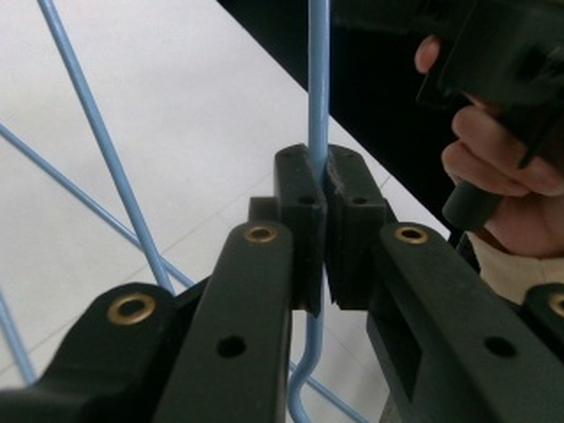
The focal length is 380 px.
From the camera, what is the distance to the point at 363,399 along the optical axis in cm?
28.9

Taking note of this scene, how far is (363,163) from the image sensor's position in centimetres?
10.7

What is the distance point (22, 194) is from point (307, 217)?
0.742 ft

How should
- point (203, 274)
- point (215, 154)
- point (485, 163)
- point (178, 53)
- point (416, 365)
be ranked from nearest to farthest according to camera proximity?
point (416, 365)
point (485, 163)
point (203, 274)
point (215, 154)
point (178, 53)

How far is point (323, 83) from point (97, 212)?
20.7 centimetres

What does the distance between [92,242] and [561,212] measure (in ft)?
0.88

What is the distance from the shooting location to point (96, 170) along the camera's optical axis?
276 mm

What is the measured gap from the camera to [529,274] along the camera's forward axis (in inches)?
8.39

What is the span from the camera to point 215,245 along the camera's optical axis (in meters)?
0.29

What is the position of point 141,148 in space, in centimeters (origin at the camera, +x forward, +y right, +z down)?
(30.6, -11.1, -5.0)

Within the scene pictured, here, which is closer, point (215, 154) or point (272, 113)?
point (215, 154)

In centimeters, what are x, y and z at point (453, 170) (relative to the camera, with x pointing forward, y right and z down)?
(19.5, 8.8, -2.1)

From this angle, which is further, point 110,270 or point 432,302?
point 110,270

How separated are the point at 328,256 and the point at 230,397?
0.06m

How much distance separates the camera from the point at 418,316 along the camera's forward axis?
0.206ft

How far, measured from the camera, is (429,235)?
80 millimetres

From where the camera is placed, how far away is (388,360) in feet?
0.25

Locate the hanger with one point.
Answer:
(318, 80)
